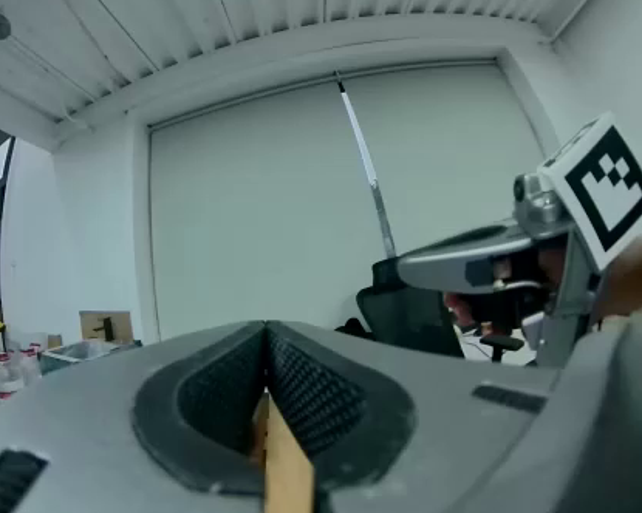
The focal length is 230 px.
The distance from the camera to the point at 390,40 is 138.3cm.
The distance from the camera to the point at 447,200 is 162.4cm.
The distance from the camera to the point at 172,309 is 151.0cm.
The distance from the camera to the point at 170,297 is 151.0cm.
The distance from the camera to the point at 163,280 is 150.8cm.
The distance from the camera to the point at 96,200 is 129.9cm.
